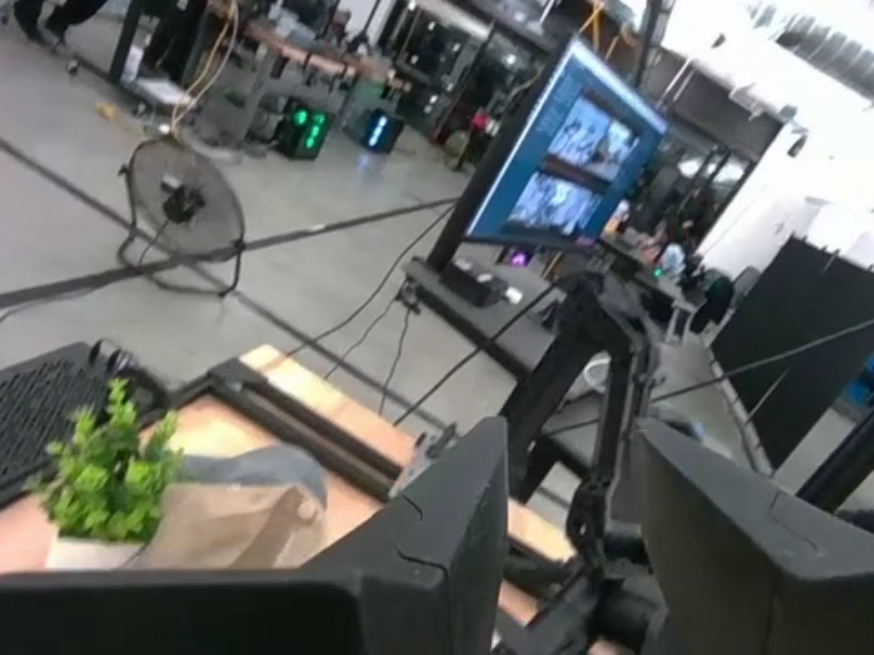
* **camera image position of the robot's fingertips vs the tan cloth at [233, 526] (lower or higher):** Higher
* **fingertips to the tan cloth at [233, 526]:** Left by 22.1 centimeters, down by 23.7 centimeters, forward by 27.4 centimeters
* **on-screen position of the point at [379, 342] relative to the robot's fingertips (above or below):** Above
